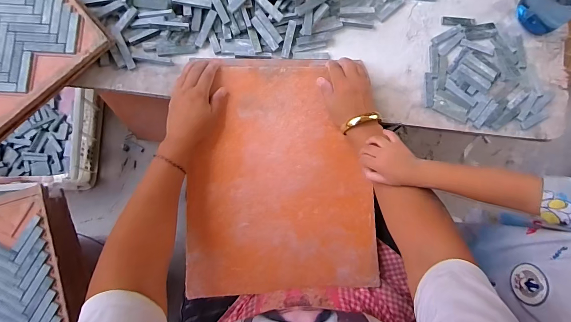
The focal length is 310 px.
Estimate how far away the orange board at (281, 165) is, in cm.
49.6
